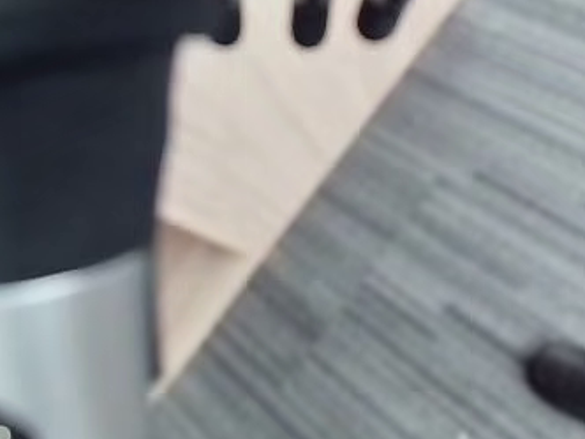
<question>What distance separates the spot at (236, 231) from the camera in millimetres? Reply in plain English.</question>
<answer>I'd estimate 598 millimetres.</answer>
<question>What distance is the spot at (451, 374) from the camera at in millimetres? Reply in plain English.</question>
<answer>Maybe 595 millimetres.</answer>
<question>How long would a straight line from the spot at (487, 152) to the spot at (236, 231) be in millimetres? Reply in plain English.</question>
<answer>About 297 millimetres, straight-line.</answer>
